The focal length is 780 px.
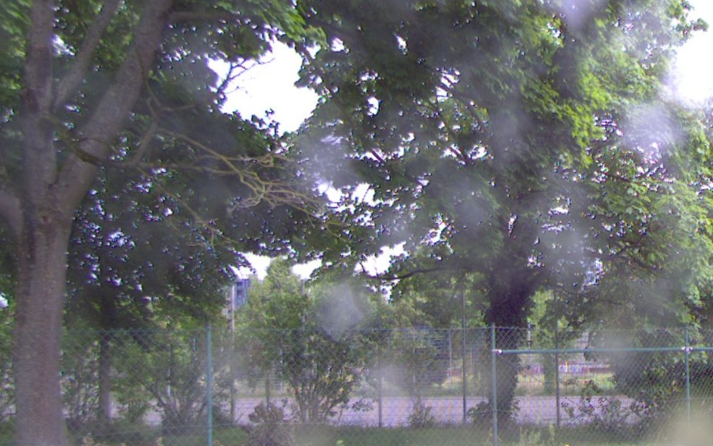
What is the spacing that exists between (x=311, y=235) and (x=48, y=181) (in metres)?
6.46

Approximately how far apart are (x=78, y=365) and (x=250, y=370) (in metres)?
5.75

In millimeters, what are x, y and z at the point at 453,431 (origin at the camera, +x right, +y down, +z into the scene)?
(1863, 3883, 14905)

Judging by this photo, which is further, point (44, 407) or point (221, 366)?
point (221, 366)

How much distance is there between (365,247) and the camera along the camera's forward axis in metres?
18.5

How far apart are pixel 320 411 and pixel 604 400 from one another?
22.7 feet

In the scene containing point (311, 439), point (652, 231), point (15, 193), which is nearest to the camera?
point (15, 193)

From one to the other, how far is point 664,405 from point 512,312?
4.12 meters

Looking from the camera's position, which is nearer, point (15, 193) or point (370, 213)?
point (15, 193)

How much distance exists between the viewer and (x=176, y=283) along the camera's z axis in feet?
61.3

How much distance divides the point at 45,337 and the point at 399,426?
8.04 m

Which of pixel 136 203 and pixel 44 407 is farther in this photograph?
pixel 136 203

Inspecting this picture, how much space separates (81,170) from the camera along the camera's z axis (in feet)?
37.2

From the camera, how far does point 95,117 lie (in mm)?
11275

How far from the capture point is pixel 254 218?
1671 centimetres

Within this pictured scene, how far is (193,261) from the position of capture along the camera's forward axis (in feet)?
59.7

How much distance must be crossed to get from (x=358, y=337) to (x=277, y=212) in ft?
22.8

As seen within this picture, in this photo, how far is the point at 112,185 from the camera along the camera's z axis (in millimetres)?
16707

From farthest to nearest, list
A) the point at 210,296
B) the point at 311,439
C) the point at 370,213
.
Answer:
the point at 210,296 > the point at 370,213 > the point at 311,439

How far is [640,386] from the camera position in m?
13.8

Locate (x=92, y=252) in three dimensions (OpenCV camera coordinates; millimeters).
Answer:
(-5218, 654, 17157)

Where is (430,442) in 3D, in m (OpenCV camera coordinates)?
(1.26, 3.64, 13.31)

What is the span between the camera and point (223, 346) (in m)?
22.9
